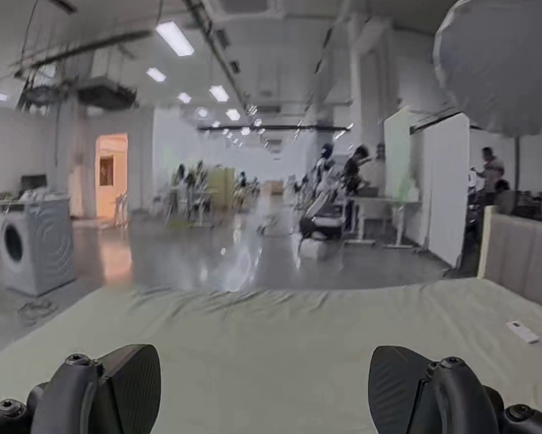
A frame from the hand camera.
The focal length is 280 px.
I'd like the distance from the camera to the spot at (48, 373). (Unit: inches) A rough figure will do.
It's 21 in away.

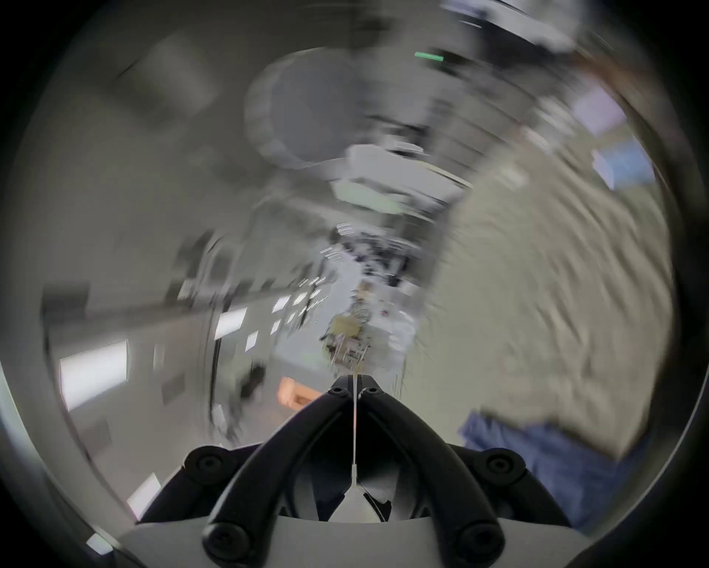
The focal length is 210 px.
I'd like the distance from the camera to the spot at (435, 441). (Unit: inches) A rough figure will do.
It's 2 in away.

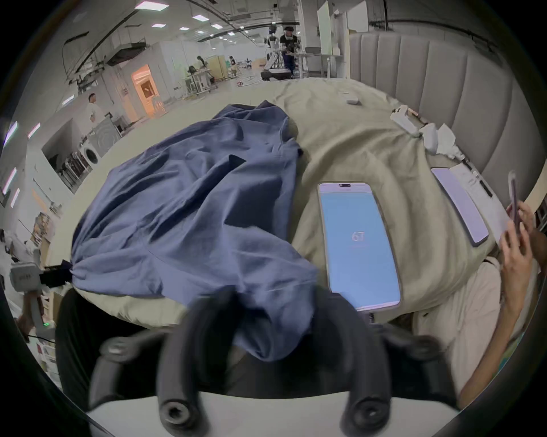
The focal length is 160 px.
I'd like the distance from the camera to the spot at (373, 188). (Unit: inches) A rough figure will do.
It's 7 in away.

